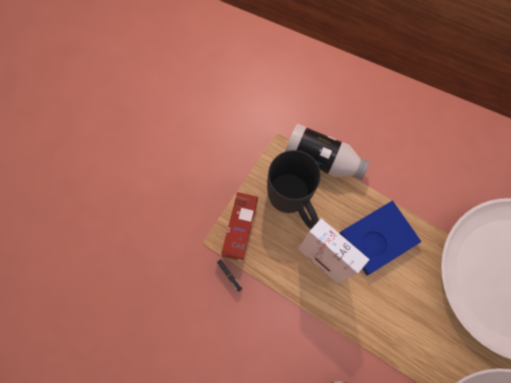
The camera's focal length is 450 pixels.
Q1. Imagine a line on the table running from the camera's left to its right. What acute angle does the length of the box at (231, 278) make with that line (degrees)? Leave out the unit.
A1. 53

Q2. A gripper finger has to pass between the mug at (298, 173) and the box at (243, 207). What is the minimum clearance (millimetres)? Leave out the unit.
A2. 15

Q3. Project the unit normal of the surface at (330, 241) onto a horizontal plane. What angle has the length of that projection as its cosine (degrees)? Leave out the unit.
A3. 90

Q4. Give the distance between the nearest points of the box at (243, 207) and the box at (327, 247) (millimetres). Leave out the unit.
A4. 74

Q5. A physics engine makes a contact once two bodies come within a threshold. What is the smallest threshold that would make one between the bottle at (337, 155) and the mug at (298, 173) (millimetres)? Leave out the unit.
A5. 13

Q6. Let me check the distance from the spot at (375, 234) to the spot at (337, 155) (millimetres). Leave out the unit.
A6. 129

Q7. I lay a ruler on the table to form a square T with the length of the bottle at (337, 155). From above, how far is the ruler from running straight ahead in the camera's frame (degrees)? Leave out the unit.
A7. 24

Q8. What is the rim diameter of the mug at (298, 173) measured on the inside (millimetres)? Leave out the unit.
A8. 68

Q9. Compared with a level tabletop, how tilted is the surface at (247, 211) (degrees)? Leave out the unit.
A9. 0

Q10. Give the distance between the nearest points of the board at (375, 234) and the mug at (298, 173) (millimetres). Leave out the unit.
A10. 43

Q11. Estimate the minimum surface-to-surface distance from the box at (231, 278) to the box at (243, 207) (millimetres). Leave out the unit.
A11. 6

